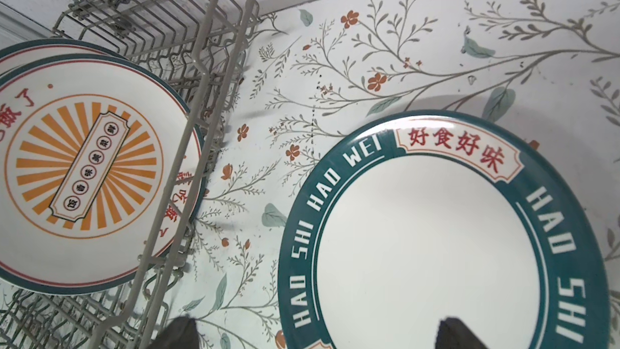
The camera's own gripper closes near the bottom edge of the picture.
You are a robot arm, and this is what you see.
What's the distance between the gripper's fingertips and the teal-rimmed round white plate at pixel <25, 51>?
=> Estimated at 30.6cm.
